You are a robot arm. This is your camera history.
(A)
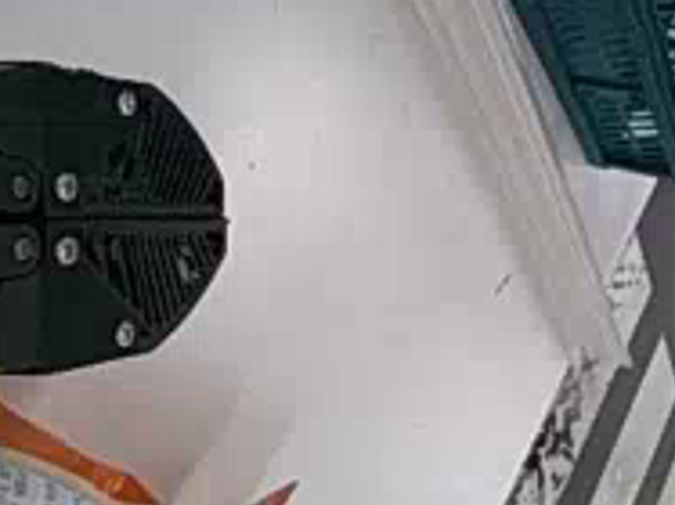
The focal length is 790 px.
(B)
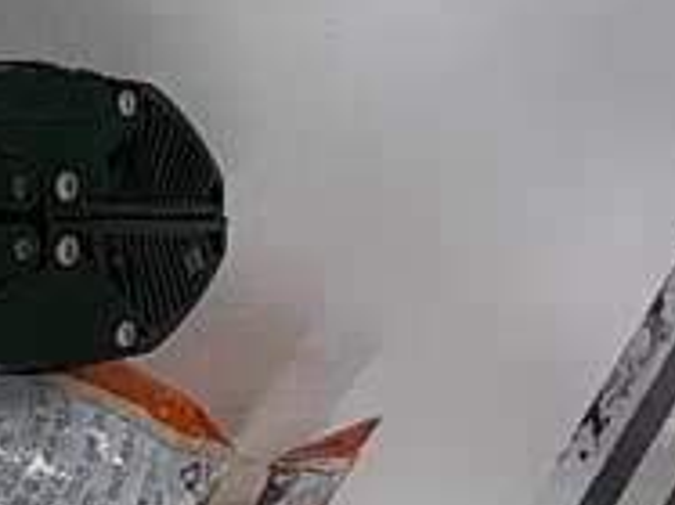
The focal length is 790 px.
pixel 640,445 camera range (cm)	270.3
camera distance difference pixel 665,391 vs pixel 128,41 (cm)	246.9
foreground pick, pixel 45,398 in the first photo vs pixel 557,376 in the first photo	pixel 45,398 in the first photo
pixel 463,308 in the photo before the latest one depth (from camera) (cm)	43.5
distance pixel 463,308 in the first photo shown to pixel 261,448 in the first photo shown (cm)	14.8
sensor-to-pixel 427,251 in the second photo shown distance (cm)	30.5
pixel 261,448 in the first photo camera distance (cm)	33.9
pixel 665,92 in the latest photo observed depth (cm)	37.9
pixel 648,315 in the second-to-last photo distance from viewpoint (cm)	296.2
